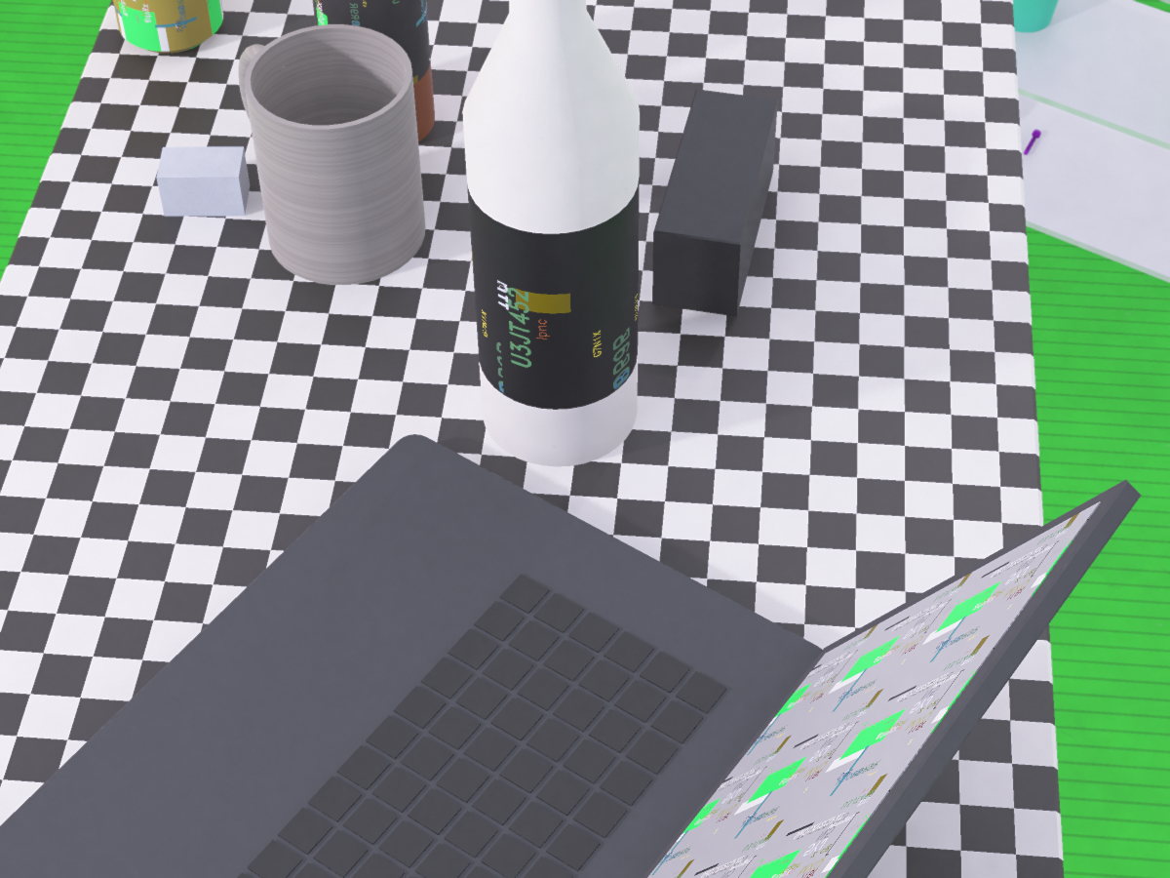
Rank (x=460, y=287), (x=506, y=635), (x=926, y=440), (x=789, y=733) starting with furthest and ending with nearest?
(x=460, y=287)
(x=926, y=440)
(x=506, y=635)
(x=789, y=733)

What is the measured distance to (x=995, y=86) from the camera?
4.139 feet

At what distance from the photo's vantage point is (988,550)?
1.03 meters

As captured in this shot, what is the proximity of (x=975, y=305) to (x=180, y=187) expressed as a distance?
16.56 inches

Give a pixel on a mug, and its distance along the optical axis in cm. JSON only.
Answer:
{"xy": [337, 173], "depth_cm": 110.2}

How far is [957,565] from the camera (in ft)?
3.37

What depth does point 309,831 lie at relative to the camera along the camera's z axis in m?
0.92

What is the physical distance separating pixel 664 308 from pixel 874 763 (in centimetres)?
42.5

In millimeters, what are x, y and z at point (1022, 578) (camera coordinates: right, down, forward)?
(157, 50, 802)

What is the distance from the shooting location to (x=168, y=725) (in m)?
0.96

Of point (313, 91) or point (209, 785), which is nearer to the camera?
point (209, 785)

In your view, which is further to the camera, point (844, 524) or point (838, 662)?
point (844, 524)

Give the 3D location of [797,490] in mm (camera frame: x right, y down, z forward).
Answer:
(101, 24, 1058)

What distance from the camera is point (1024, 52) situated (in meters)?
2.28

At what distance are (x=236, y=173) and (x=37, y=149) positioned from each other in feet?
4.44

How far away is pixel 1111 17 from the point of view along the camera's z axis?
2315 millimetres

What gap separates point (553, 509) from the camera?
40.79 inches

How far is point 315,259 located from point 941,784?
1.397 ft
